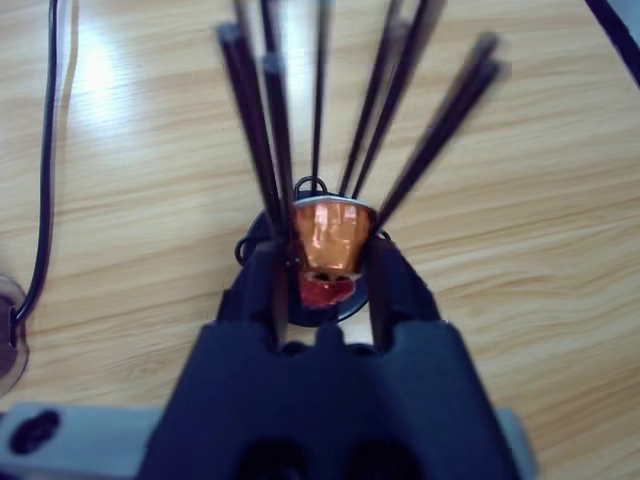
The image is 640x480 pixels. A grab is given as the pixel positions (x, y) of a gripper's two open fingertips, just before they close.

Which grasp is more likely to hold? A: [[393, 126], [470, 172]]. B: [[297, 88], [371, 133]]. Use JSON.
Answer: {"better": "A", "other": "misses"}

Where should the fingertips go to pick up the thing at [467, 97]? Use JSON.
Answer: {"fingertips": [[390, 129], [466, 178]]}

